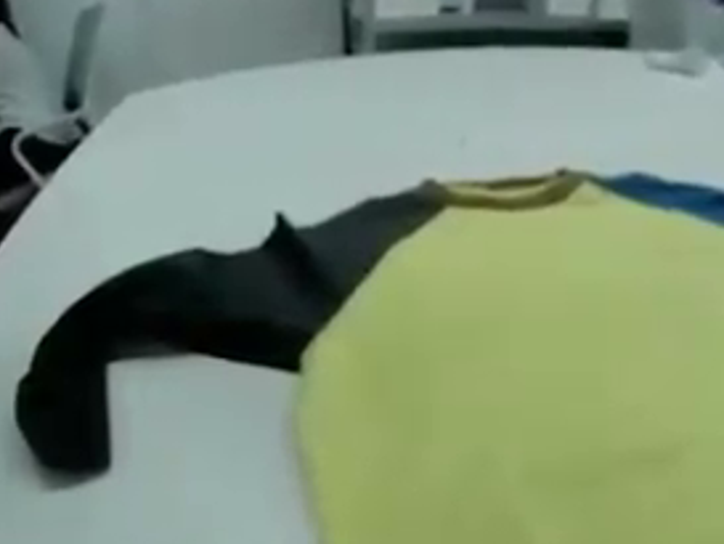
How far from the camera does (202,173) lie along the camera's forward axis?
1.809 ft

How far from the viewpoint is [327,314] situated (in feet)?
1.030

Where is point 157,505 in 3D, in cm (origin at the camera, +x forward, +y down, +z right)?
(21.9, 9.5, -9.4)

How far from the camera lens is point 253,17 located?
2441 mm

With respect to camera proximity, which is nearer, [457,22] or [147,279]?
[147,279]

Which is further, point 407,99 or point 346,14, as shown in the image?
point 346,14

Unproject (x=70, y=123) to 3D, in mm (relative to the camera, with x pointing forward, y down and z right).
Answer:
(1715, -504, -1042)

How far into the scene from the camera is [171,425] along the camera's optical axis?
259mm

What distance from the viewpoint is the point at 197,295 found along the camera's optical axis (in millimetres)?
318

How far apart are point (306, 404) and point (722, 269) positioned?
27.5 centimetres

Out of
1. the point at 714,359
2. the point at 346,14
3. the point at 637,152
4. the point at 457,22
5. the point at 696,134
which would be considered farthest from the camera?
the point at 346,14

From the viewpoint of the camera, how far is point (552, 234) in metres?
0.368

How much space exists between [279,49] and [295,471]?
2.599 m

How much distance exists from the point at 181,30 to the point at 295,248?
244.2 centimetres

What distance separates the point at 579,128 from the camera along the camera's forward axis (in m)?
0.593

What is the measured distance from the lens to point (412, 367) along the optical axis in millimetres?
271

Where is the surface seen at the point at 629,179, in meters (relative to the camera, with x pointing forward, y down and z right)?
(0.436, -0.083, 0.223)

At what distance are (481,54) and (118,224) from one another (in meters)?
0.806

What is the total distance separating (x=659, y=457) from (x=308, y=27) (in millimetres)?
2658

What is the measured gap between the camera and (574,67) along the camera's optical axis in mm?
924

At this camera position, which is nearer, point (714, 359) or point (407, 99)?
point (714, 359)

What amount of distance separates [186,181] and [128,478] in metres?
0.360

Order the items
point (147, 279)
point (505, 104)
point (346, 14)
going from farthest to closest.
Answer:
point (346, 14)
point (505, 104)
point (147, 279)
